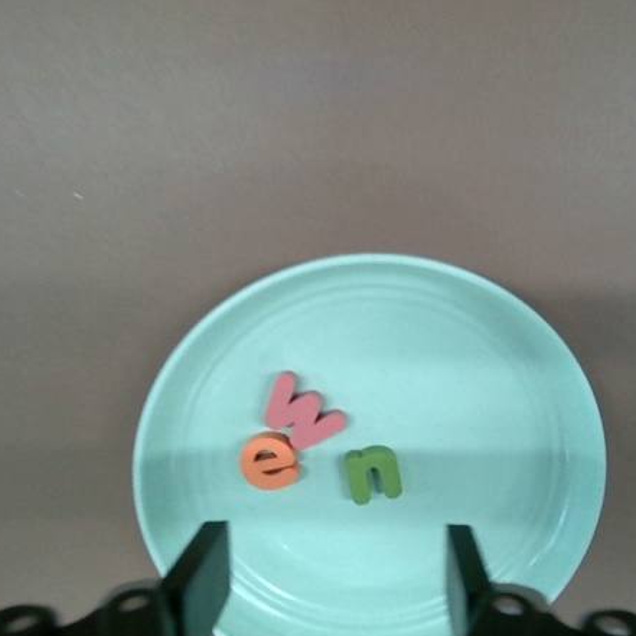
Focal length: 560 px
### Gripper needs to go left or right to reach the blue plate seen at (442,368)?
right

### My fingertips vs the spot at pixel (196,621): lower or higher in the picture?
higher

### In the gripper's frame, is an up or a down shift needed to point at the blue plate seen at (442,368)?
up

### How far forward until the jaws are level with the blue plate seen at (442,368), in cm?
8.5 cm

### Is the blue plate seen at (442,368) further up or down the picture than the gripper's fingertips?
up

